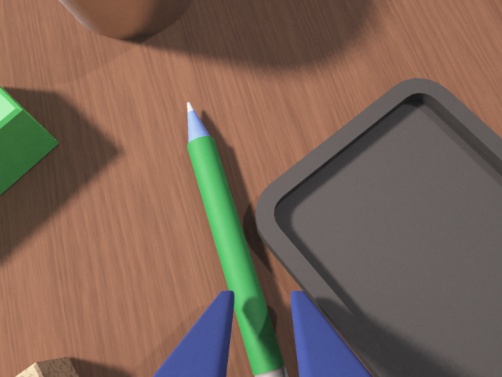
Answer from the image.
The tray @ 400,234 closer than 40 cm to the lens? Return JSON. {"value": true}
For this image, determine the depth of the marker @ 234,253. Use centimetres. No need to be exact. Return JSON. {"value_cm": 16}
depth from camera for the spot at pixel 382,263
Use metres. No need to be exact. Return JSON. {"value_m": 0.16}
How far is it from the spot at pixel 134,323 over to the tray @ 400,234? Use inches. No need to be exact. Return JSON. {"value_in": 4}
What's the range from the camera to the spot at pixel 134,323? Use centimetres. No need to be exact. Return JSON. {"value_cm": 16}
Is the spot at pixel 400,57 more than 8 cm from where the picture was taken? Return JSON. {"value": true}
